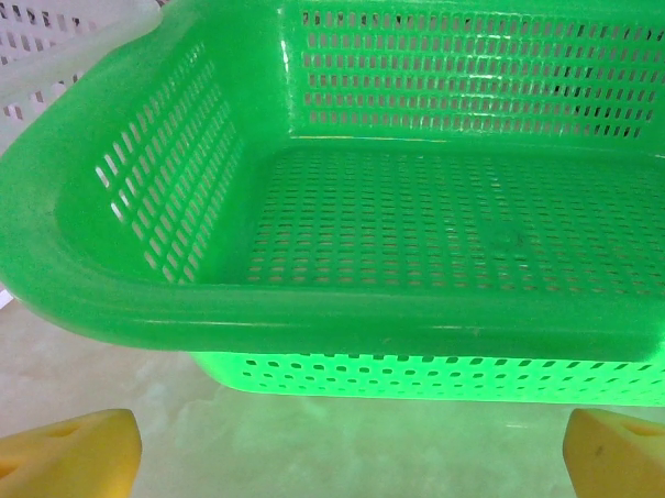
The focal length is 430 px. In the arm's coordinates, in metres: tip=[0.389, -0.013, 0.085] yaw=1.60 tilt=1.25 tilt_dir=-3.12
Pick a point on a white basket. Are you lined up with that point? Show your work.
White basket: at (69, 46)
Spot straight below the gripper: below the picture
Gap right in the picture ≈ -0.102 m
Gap up in the picture ≈ 0.125 m
Picture right, in the arm's axes = (cos(yaw), sin(yaw)) = (cos(1.60), sin(1.60)) = (-0.029, 1.000)
Picture up, in the arm's axes = (-sin(yaw), cos(yaw)) = (-1.000, -0.029)
Move = gap right × picture right + gap up × picture up = -0.102 × (-0.029, 1.000) + 0.125 × (-1.000, -0.029) = (-0.122, -0.106) m
Goal = tip + move = (0.389, -0.013) + (-0.122, -0.106) = (0.267, -0.119) m
Distance to move = √((-0.122)² + (-0.106)²) = 0.162 m
Lined up (within 0.02 m)? 0.162 ≥ 0.02, so no
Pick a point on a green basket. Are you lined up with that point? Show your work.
Green basket: at (409, 198)
Spot straight below the gripper: below the picture
Gap right in the picture ≈ 0.035 m
Gap up in the picture ≈ 0.175 m
Picture right, in the arm's axes = (cos(yaw), sin(yaw)) = (cos(1.60), sin(1.60)) = (-0.029, 1.000)
Picture up, in the arm's axes = (-sin(yaw), cos(yaw)) = (-1.000, -0.029)
Move = gap right × picture right + gap up × picture up = 0.035 × (-0.029, 1.000) + 0.175 × (-1.000, -0.029) = (-0.176, 0.030) m
Goal = tip + move = (0.389, -0.013) + (-0.176, 0.030) = (0.213, 0.017) m
Distance to move = √((-0.176)² + 0.030²) = 0.179 m
Lined up (within 0.02 m)? 0.179 ≥ 0.02, so no
